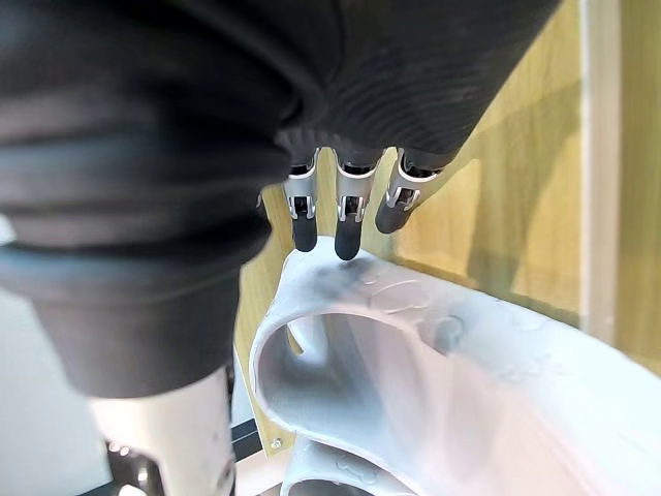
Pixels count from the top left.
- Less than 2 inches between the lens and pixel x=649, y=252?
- No.
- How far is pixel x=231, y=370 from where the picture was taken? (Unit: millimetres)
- About 68 millimetres.
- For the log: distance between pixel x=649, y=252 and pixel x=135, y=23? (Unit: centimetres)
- About 14.0 centimetres.
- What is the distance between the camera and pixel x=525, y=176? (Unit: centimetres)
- About 10.5 centimetres.
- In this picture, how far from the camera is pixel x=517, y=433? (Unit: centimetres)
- About 10.0 centimetres.
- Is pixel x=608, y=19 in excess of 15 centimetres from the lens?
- No.
